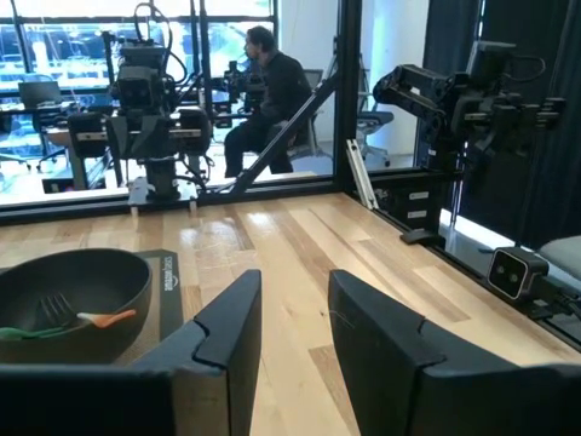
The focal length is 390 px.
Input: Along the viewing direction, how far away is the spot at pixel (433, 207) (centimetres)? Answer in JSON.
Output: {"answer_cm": 89.0}
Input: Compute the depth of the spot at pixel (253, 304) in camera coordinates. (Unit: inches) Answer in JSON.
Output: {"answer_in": 3.3}
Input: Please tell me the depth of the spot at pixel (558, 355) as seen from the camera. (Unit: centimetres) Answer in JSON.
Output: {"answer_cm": 36.8}
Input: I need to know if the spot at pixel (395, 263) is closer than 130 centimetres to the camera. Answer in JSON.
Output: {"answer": true}
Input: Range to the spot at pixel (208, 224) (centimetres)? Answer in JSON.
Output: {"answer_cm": 66.4}
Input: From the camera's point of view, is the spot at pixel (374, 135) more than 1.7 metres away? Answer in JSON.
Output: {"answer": true}
